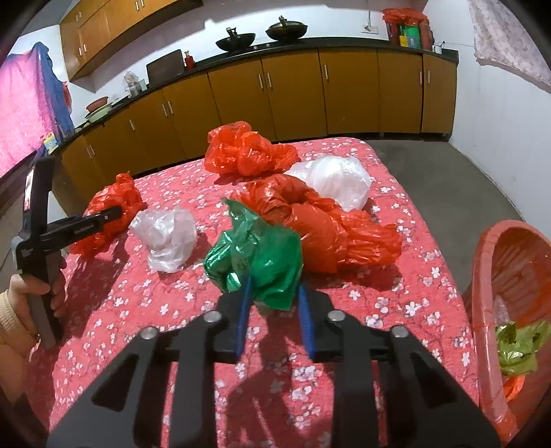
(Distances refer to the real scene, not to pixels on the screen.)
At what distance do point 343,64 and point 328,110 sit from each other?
14.49 inches

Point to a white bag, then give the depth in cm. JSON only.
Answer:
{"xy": [334, 183], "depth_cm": 16.7}

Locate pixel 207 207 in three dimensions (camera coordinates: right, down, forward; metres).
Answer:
(-0.085, -0.022, 0.256)

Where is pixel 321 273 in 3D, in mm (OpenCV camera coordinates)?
(37, 38, 158)

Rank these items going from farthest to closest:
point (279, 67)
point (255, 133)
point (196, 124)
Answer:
point (196, 124) → point (279, 67) → point (255, 133)

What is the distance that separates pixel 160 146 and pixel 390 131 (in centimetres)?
186.3

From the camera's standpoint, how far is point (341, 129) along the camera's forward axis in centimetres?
139.1

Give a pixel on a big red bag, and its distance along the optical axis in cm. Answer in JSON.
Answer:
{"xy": [324, 227], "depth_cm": 13.0}

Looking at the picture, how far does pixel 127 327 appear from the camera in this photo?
0.470 feet

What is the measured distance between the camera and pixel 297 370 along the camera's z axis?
108mm

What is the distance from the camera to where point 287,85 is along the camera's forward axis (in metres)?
1.190

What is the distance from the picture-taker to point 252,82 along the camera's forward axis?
46.55 inches

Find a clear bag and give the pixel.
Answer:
(165, 238)

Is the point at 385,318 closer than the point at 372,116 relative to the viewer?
Yes

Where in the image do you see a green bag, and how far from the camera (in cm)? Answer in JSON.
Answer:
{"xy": [257, 258], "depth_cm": 11.4}

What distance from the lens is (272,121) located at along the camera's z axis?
4.539 feet

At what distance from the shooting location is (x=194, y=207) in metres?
0.261

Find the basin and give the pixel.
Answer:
(496,276)

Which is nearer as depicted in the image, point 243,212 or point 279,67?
point 243,212

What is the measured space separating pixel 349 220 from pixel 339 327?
0.277 feet

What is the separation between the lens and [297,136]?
1.463 m

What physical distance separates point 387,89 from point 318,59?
1.726ft
